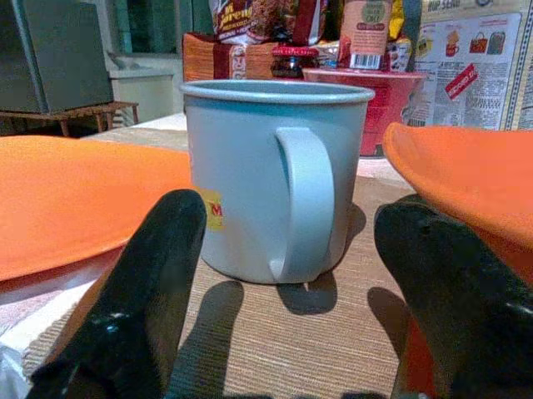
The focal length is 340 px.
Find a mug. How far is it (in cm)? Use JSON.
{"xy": [275, 178], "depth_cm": 11.8}
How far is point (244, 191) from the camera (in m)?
0.124
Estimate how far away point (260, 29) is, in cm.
46.2
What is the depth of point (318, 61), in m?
0.433
